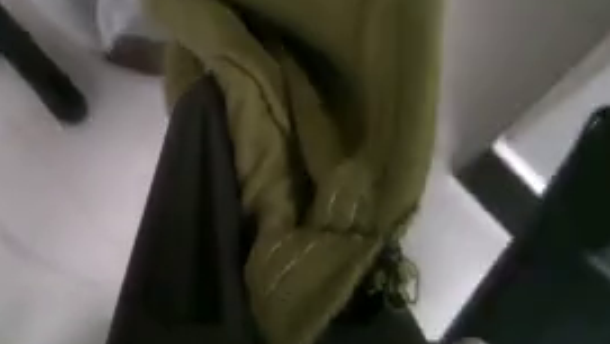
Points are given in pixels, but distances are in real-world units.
How distant is the spot at pixel <37, 68> from the spot at pixel <464, 43>? Tell me briefly.
Best guess: 0.613 m.

Which has the lower depth value, the spot at pixel <34, 248> or the spot at pixel <464, 43>? Answer in a sentence.
The spot at pixel <34, 248> is in front.

how far the spot at pixel <154, 106> from the spot at pixel <581, 14>
Tell me briefly.
Roughly 0.670 m.

What's the depth of the spot at pixel <581, 14> in this frame? Answer in a sentence.
That's 1.162 m.

Quick check: how far is the spot at pixel <462, 279> from the spot at pixel <566, 70>? Tell me briefly.
About 0.373 m, straight-line.

what depth is the spot at pixel <462, 279> at
Tell me briefly.
Maybe 0.925 m.

What's the camera's distance to the spot at pixel <566, 70>? Tell me briefly.
Somewhere near 1.102 m.

